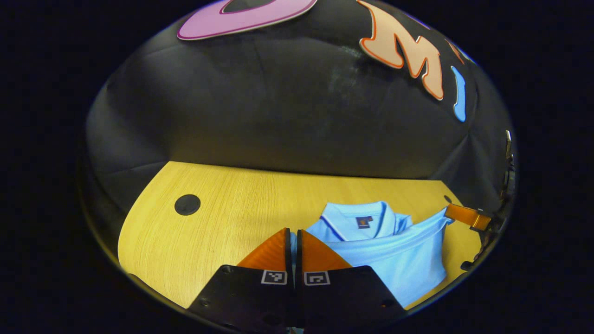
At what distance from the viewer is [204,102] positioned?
0.190m

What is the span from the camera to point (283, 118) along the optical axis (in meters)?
0.233

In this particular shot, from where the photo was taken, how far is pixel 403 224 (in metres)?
0.217

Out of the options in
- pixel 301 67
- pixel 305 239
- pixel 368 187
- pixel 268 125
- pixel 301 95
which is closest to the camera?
pixel 305 239

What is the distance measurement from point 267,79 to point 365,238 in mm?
324

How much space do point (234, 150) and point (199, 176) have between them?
101 mm

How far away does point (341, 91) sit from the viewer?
7.90 inches

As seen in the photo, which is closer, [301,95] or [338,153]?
[301,95]

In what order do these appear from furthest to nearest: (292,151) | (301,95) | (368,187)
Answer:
1. (368,187)
2. (292,151)
3. (301,95)

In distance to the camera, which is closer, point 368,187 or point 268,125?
point 268,125

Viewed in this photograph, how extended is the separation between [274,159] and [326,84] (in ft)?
0.626

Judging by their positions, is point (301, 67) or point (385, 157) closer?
point (301, 67)

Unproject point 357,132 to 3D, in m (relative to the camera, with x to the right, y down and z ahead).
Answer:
(0.116, -0.080, 0.262)

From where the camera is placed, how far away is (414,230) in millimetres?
189

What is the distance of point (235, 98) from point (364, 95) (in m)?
0.214

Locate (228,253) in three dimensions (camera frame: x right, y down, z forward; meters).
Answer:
(-0.091, 0.127, 0.151)

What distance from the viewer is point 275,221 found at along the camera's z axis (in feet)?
0.708

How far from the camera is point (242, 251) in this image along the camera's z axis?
16.0cm

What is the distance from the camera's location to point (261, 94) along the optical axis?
198 millimetres

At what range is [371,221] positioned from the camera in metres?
0.236

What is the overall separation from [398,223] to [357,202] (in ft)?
0.349

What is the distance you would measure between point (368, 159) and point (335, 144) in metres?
0.104

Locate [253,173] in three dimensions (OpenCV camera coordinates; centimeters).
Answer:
(-9.3, 1.2, 30.4)
